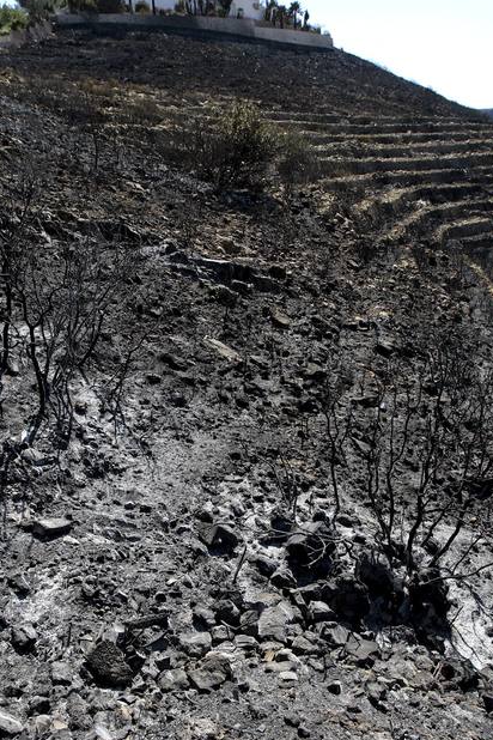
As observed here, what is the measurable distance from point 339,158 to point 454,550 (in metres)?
18.9

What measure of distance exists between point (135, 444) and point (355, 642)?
2462 millimetres

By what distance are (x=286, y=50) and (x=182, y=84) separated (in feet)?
68.9

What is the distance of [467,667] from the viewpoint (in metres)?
3.82

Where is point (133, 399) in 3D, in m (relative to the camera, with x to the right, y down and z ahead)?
(-1.07, 0.28, 6.05)

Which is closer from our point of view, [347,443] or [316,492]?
[316,492]

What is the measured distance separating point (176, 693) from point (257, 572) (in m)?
1.28

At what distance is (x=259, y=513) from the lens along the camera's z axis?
4895 mm

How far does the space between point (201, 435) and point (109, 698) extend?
3122 millimetres

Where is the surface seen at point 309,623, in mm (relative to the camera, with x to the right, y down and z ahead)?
(387, 1558, 3865)

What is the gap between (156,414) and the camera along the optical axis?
5933 millimetres

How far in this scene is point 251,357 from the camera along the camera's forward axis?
7632 mm

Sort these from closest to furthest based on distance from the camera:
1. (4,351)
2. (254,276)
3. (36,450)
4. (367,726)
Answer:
(367,726), (36,450), (4,351), (254,276)

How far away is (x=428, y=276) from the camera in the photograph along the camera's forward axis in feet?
42.6

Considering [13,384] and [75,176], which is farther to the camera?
[75,176]

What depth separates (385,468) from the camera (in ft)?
20.5

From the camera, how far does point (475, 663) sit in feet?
13.3

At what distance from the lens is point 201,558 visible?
4.18 m

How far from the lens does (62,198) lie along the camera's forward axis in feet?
32.7

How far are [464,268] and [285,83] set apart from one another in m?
23.4

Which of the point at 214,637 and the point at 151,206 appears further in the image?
the point at 151,206

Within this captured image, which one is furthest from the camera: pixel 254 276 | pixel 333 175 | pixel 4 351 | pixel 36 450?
pixel 333 175

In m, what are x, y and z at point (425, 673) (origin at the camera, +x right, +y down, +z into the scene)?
(1.05, 1.78, 3.69)
